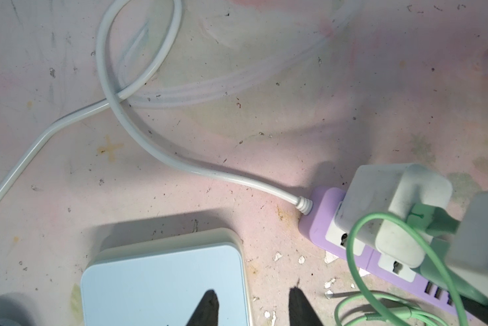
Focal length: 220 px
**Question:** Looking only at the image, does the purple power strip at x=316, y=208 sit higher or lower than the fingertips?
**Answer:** higher

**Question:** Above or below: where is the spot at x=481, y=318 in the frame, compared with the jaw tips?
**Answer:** below

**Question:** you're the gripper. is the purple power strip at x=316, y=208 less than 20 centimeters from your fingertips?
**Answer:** yes

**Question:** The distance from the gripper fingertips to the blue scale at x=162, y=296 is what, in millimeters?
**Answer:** 116

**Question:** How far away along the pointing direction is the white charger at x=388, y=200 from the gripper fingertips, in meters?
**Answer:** 0.047

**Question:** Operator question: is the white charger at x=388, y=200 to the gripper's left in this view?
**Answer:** no

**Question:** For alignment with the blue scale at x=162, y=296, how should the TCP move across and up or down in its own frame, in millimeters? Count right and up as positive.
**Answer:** [-71, -76]

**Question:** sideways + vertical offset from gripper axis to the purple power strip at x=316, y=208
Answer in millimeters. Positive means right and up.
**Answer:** [54, -27]

